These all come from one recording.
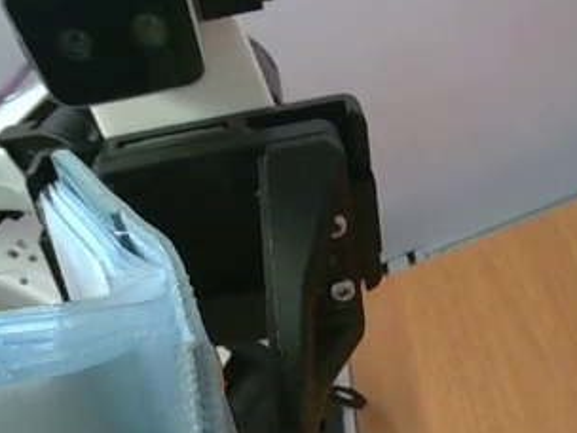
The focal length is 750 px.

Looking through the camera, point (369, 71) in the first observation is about seventy-two centimetres away.
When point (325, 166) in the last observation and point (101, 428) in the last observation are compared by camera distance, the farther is point (325, 166) in the last observation.
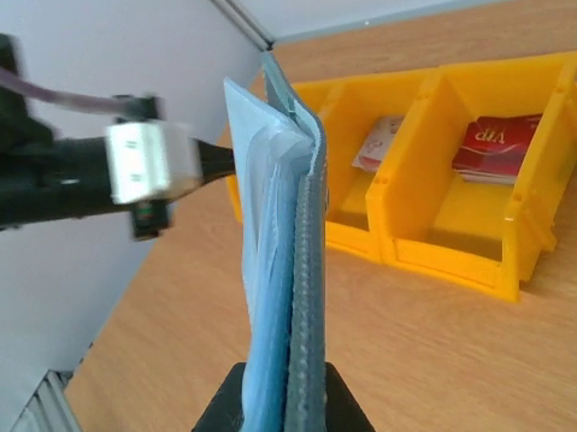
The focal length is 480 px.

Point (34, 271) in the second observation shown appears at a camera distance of seventy-seven centimetres.
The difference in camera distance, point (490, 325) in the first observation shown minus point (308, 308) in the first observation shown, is forty-seven centimetres.
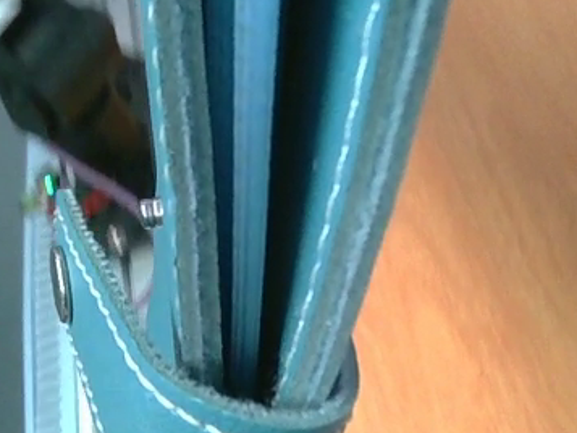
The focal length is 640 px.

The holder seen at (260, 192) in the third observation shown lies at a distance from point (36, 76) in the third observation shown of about thirty-seven centimetres.
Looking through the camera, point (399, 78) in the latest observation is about six centimetres away.
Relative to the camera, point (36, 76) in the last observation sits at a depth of thirty-eight centimetres.
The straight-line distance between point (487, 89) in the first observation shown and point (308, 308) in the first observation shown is sixty-one centimetres.
